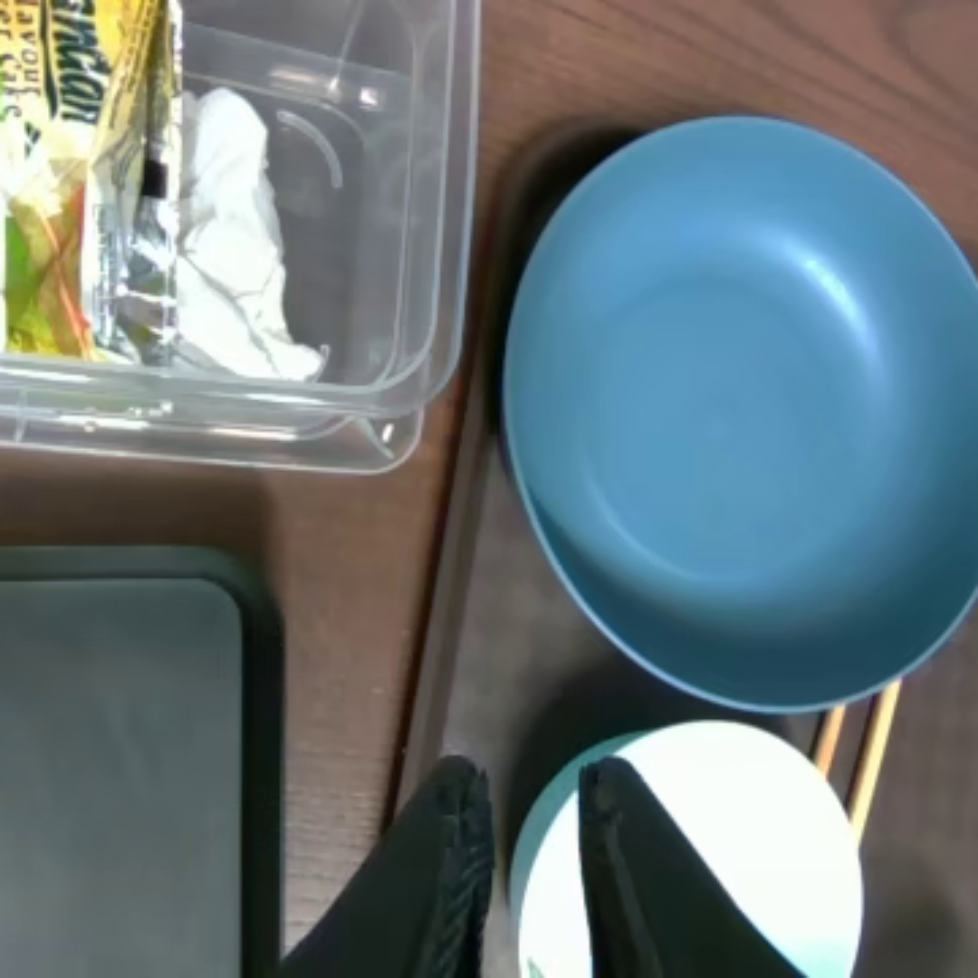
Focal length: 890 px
For alignment with the blue bowl seen at (x=756, y=392), the direction of travel is right.
The scene depth at the blue bowl seen at (x=756, y=392) is 0.347 meters.
